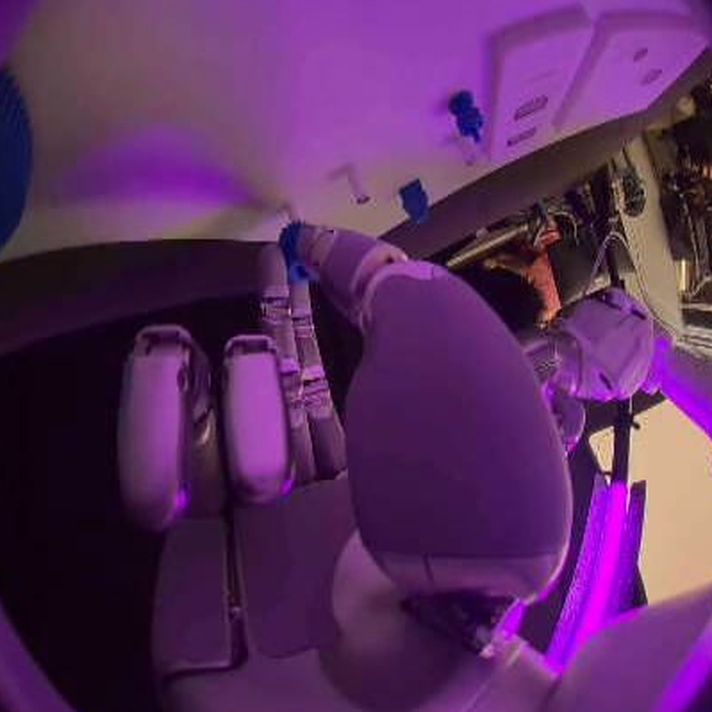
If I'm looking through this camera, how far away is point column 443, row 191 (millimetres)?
206
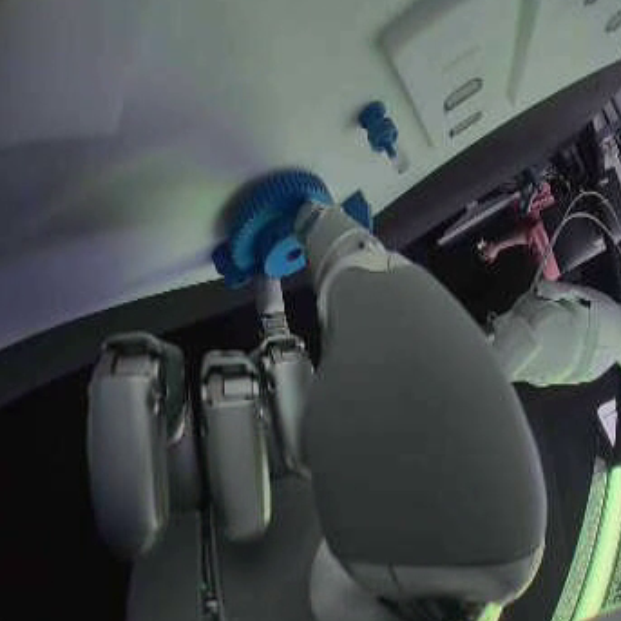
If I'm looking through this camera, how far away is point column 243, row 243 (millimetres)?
133
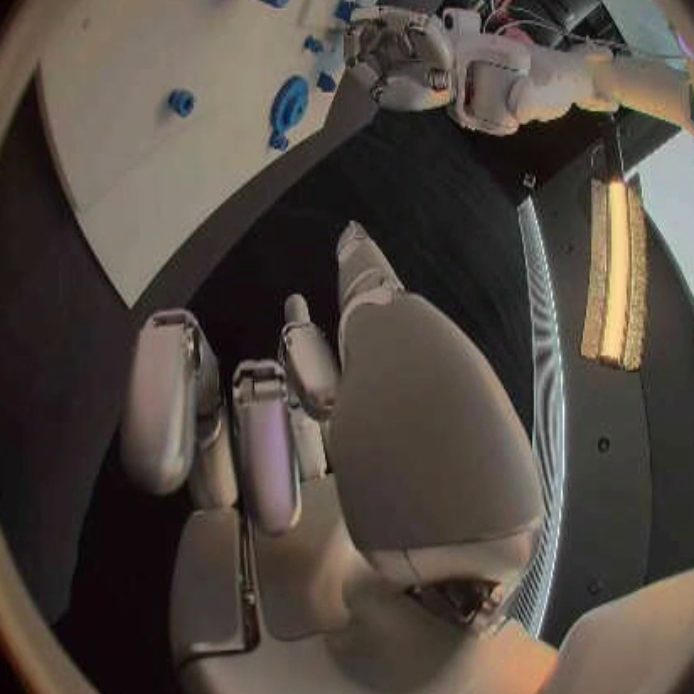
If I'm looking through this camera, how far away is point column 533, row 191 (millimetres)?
2009
